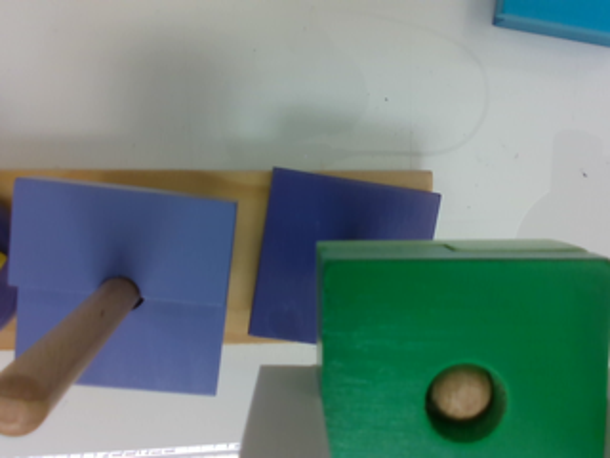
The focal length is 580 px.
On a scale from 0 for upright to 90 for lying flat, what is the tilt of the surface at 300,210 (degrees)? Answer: 86
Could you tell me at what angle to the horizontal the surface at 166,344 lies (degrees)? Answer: 14
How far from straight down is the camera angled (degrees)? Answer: 7
